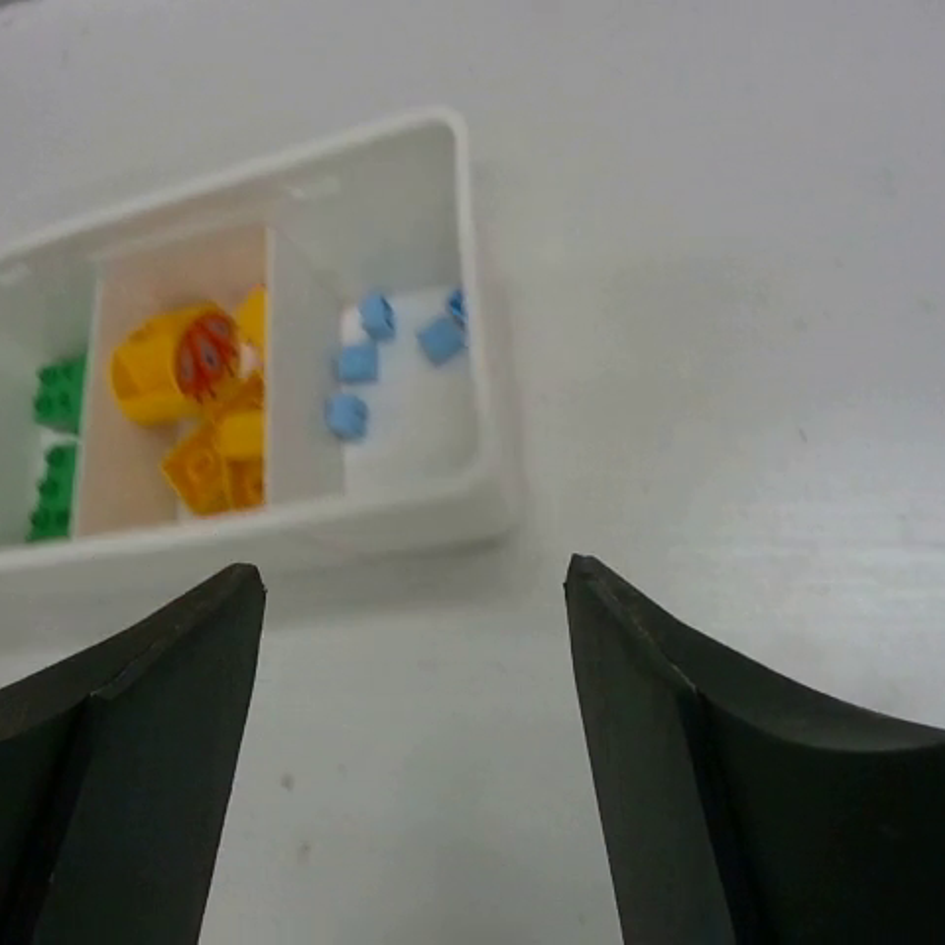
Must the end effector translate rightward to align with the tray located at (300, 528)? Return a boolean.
false
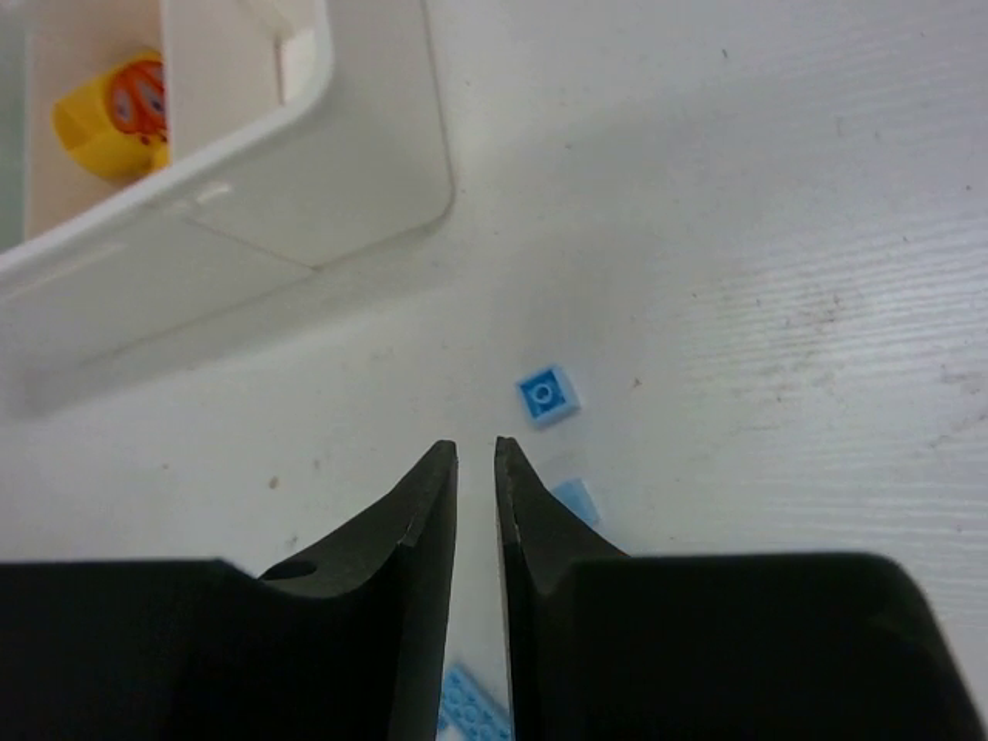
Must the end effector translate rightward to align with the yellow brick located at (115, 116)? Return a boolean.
false
